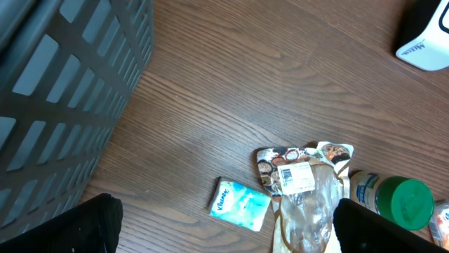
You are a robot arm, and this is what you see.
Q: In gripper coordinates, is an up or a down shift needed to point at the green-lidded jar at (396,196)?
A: down
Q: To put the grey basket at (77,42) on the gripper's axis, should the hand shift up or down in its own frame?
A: up
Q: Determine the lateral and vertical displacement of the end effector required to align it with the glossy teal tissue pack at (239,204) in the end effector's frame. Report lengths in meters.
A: right 0.020 meters, then down 0.158 meters
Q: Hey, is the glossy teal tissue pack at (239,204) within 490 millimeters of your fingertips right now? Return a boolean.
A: true
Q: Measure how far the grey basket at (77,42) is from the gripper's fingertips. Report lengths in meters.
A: ~0.115 meters
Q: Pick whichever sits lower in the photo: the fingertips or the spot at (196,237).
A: the spot at (196,237)
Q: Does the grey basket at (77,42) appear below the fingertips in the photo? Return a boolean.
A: false
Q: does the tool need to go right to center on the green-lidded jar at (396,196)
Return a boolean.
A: true
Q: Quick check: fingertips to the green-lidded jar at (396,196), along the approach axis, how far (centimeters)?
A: ~15.0 centimeters
